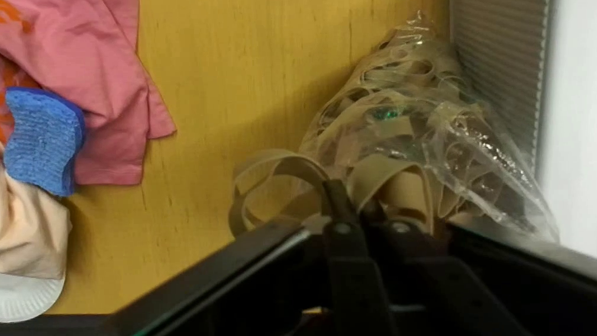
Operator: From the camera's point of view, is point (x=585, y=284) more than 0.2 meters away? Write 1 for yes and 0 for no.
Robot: 0
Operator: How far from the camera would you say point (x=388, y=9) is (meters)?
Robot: approx. 0.397 meters
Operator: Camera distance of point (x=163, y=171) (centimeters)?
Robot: approx. 47.3 centimeters
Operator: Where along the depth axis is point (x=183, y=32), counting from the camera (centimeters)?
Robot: approx. 41.3 centimeters
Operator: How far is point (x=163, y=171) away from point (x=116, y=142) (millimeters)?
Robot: approx. 61 millimeters
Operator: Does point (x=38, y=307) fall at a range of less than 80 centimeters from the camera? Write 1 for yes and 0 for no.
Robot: 1
